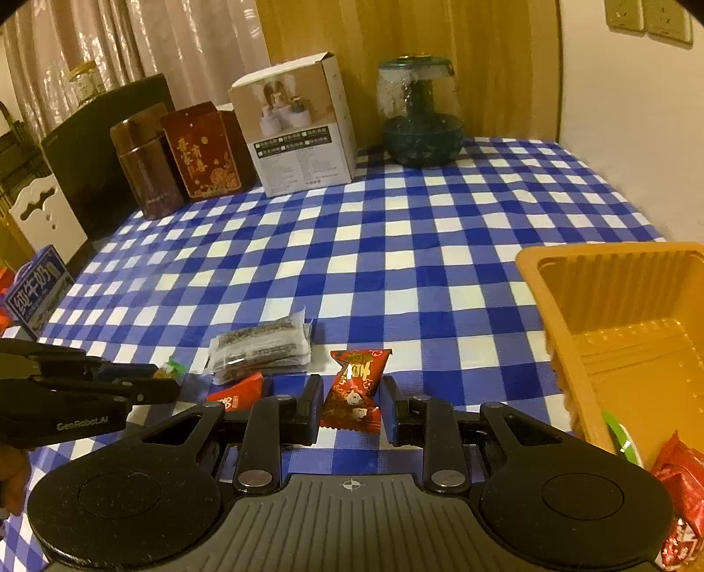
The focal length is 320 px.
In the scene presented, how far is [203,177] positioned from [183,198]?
7.5 cm

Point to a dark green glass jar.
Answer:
[420,115]

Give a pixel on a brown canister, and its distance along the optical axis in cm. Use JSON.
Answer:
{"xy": [143, 163], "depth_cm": 43.2}

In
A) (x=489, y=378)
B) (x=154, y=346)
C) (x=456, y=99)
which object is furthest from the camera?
(x=456, y=99)

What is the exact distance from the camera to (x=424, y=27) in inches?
14.61

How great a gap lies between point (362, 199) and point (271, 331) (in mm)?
232

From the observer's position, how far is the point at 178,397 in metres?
0.214

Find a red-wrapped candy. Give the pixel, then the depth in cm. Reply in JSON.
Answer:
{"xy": [354, 392], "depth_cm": 13.5}

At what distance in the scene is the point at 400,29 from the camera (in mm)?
378

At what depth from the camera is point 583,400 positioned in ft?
0.374

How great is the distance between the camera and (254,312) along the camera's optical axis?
29.0 centimetres

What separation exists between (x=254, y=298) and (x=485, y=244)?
229 mm

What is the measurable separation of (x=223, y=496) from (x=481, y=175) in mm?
461

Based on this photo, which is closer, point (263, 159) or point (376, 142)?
point (263, 159)

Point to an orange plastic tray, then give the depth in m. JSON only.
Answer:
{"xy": [616, 308], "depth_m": 0.192}

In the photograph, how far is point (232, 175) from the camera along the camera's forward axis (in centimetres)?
47.0

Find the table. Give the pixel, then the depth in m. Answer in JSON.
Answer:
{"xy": [396, 247], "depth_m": 0.320}

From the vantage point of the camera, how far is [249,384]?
214mm

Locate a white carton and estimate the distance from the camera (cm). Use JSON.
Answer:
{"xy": [304, 128], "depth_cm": 38.6}

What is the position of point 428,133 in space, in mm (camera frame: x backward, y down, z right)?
(-396, -231, 106)

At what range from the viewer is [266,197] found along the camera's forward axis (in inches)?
18.51

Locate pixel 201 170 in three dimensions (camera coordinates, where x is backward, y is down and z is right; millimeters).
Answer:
(-464, -214, -239)

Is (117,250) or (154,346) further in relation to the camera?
(117,250)
